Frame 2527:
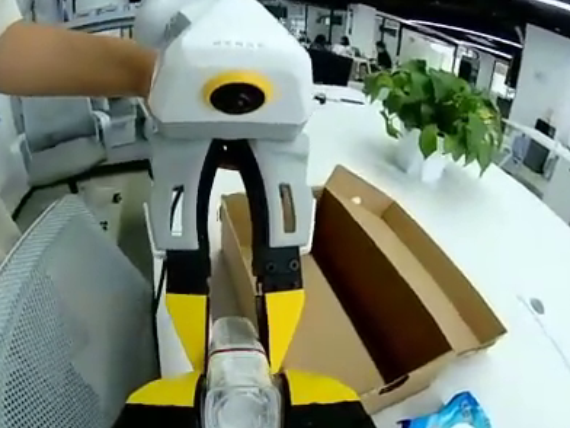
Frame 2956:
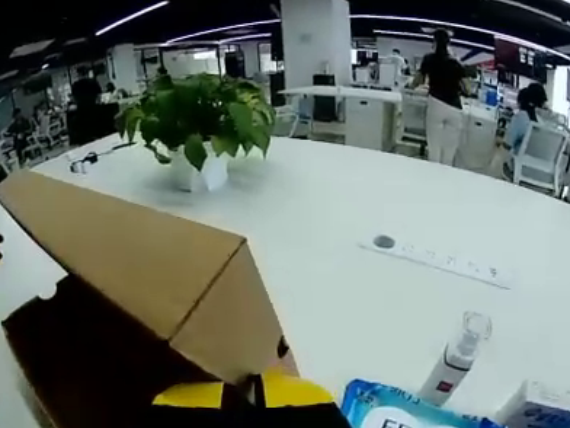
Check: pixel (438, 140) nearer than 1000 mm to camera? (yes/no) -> no
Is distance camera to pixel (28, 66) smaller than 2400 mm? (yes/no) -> no
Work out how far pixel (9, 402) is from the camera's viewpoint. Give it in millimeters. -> 200
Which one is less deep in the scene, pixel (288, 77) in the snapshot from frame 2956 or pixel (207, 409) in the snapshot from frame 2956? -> pixel (207, 409) in the snapshot from frame 2956
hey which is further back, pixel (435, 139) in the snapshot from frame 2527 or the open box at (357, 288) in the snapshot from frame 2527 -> pixel (435, 139) in the snapshot from frame 2527
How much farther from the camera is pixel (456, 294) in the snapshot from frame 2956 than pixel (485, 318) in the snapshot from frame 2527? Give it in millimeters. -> 66
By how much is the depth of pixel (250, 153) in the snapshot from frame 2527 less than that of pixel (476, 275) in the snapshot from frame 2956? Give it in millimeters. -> 268
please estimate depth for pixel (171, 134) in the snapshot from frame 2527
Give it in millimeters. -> 146
